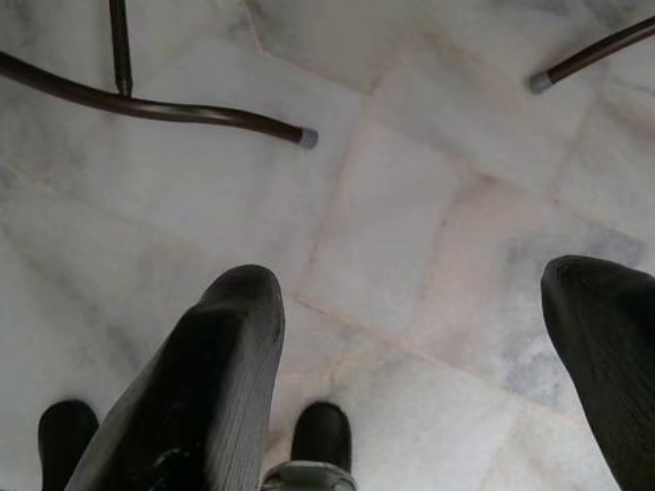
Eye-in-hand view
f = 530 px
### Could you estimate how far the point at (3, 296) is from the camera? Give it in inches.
approximately 28.1 inches

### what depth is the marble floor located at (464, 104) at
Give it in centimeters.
approximately 73.5 centimeters

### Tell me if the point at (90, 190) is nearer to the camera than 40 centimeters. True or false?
false

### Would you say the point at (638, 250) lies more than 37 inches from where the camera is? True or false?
false

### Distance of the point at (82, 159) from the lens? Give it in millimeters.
approximately 748 millimeters

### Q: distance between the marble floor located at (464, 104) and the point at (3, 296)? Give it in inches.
approximately 26.6 inches

